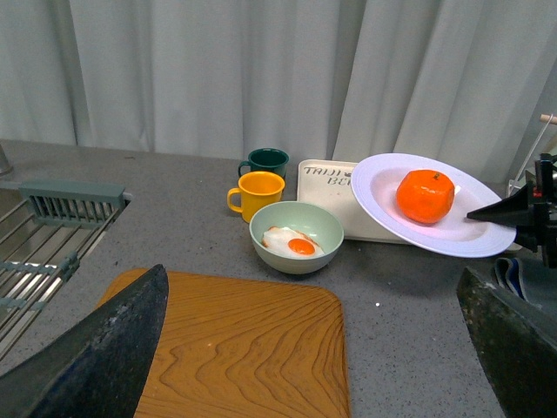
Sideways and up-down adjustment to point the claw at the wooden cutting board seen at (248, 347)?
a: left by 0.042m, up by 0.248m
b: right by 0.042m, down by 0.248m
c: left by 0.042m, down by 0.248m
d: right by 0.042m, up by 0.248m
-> c: left by 0.042m, down by 0.248m
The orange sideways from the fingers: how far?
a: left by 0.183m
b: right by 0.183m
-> b: right by 0.183m
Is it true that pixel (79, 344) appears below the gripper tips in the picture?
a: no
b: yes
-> b: yes
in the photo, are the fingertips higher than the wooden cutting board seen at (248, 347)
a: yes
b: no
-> a: yes
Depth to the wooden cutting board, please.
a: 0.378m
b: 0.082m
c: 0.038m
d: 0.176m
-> a: 0.378m
